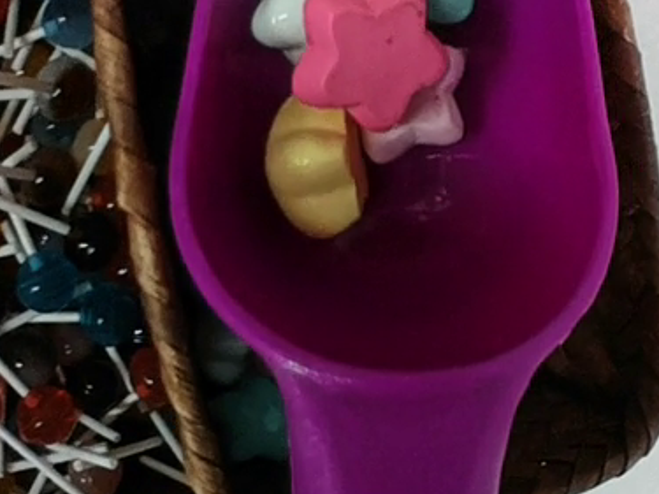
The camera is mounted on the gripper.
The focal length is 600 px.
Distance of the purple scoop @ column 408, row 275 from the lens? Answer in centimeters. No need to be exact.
9 cm.
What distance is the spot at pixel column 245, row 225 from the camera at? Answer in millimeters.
86 mm.
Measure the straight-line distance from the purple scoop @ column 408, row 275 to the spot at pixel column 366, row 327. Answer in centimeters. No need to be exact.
2 cm.
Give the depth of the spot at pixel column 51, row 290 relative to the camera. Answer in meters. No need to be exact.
0.13 m.
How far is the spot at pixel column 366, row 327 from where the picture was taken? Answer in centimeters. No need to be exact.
8 cm.
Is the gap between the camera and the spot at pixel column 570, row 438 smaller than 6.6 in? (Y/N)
Y.
